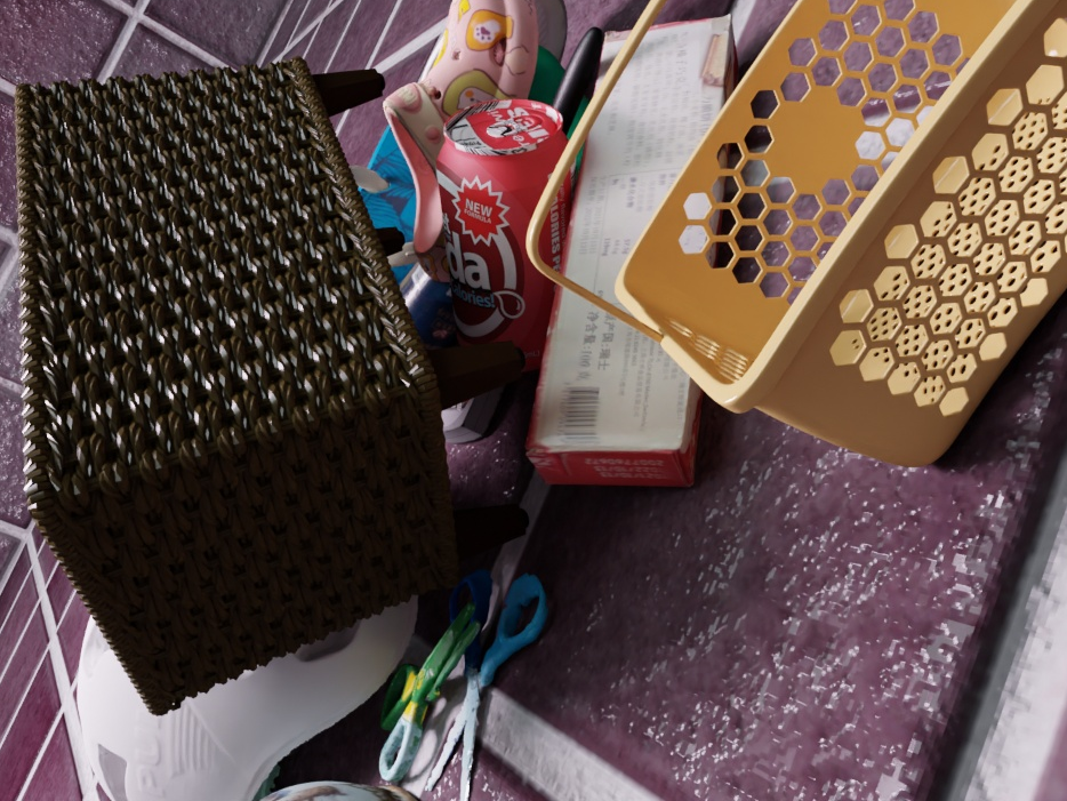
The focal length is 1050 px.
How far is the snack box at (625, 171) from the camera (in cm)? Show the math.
Edges: (655, 25), (607, 486)
Physical size parallel to the image plane ≈ 23.7 cm
Size in the image = √((655 - 607)² + (486 - 25)²) = 463 px
Distance from the camera = focal length × physical size / size in the image = 1050 × 23.7 / 463 = 53.7 cm
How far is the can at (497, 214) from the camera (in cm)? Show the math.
Edges: (527, 99), (527, 371)
Physical size parallel to the image plane ≈ 15.3 cm
Size in the image = 371 - 99 = 272 px
Distance from the camera = focal length × physical size / size in the image = 1050 × 15.3 / 272 = 59.1 cm
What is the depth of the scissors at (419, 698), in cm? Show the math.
Edges: (472, 601), (382, 779)
Physical size parallel to the image plane ≈ 10.5 cm
Size in the image = √((472 - 382)² + (779 - 601)²) = 199 px
Distance from the camera = focal length × physical size / size in the image = 1050 × 10.5 / 199 = 55.4 cm
